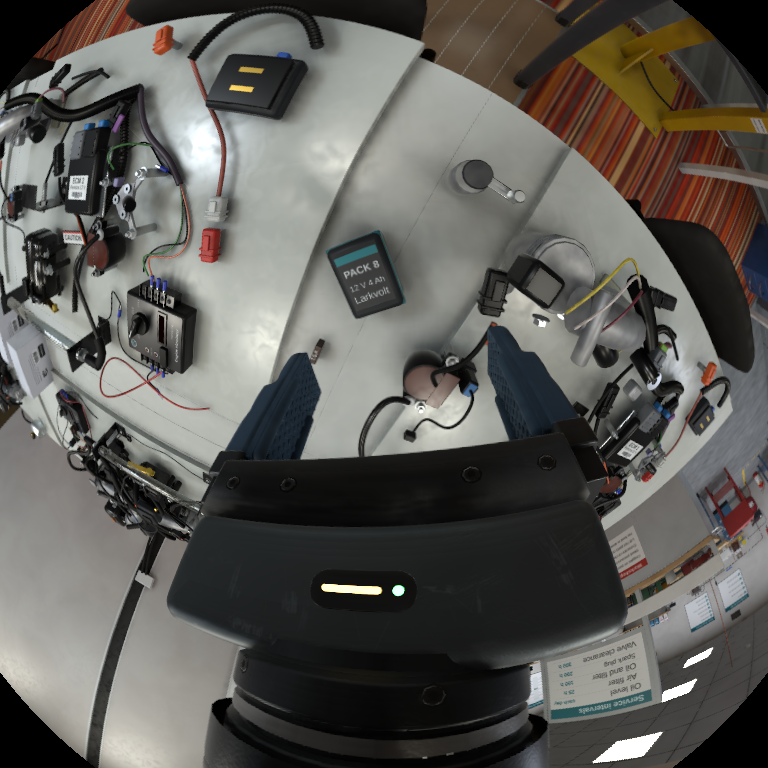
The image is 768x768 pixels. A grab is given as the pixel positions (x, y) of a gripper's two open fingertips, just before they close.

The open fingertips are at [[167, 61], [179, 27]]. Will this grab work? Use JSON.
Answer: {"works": true}

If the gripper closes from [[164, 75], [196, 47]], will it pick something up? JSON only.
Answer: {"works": false, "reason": "misses"}

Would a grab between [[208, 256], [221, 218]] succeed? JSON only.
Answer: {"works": false, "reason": "blocked"}

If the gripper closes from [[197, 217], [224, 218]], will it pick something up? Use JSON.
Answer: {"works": false, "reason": "slips"}

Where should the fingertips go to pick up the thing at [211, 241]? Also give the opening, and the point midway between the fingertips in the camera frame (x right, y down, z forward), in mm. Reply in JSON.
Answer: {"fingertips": [[197, 238], [234, 248]], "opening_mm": 60, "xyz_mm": [-204, -171, 280]}

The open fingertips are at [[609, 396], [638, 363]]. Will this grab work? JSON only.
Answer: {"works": true}

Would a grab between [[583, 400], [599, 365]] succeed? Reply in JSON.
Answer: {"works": false, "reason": "misses"}

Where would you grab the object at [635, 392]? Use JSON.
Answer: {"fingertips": [[612, 390], [633, 368]]}

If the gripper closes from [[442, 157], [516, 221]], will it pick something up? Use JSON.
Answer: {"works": true}

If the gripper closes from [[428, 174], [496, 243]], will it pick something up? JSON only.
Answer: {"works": false, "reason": "misses"}

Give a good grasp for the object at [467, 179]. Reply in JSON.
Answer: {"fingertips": [[441, 156], [524, 216]]}

